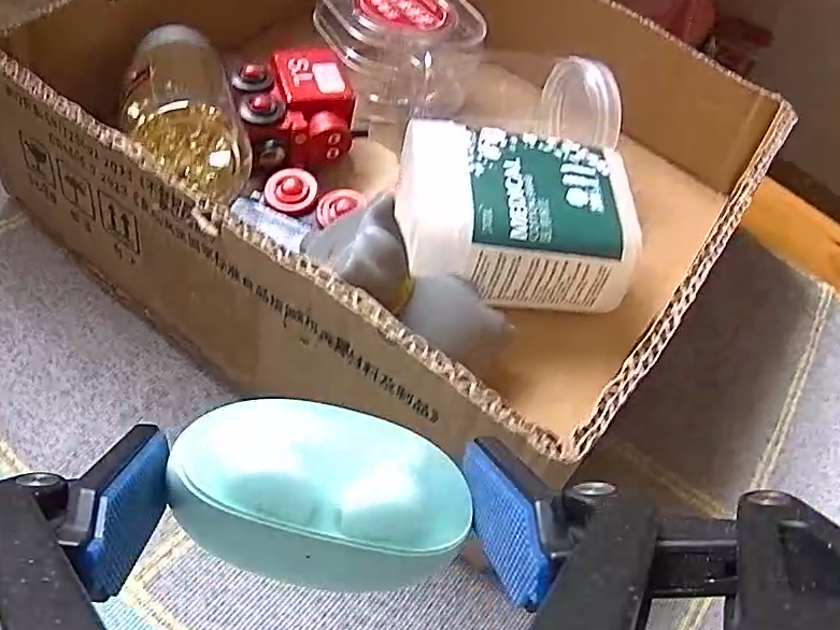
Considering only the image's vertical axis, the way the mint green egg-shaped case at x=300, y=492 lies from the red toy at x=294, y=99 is down.
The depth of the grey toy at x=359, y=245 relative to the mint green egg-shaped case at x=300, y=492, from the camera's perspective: farther.
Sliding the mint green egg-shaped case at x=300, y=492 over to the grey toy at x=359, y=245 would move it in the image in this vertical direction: up.
